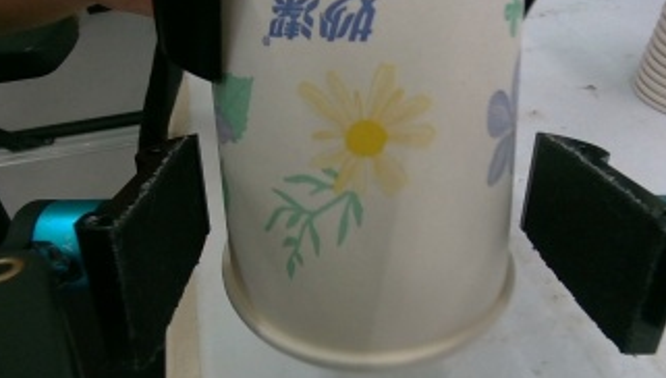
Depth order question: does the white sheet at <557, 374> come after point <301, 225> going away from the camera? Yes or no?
Yes.
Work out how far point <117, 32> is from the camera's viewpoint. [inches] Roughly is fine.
75 in.
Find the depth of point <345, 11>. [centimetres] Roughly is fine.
7 cm.
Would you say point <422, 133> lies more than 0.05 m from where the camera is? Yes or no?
Yes.
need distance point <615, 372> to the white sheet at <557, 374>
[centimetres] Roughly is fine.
2 cm.
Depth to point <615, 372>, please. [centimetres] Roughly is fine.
16 cm.
